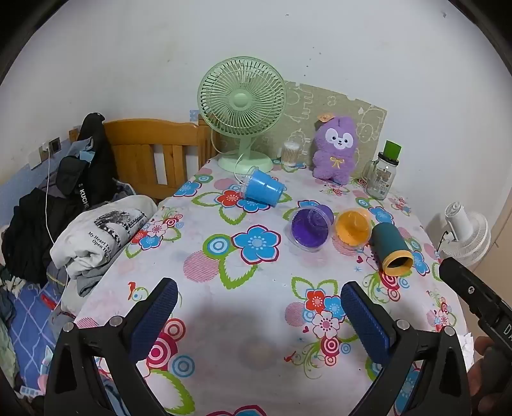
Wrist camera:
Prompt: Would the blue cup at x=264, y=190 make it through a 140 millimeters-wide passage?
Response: Yes

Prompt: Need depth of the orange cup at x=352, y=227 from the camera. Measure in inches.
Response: Around 14.9 inches.

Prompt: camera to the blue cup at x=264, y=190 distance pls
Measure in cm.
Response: Maybe 41.0 centimeters.

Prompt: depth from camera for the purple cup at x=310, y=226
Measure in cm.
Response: It's 37.8 centimeters away.

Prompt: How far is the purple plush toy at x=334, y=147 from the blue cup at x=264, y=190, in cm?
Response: That's roughly 29.8 centimeters.

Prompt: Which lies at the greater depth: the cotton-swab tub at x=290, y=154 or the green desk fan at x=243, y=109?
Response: The cotton-swab tub is the farther one.

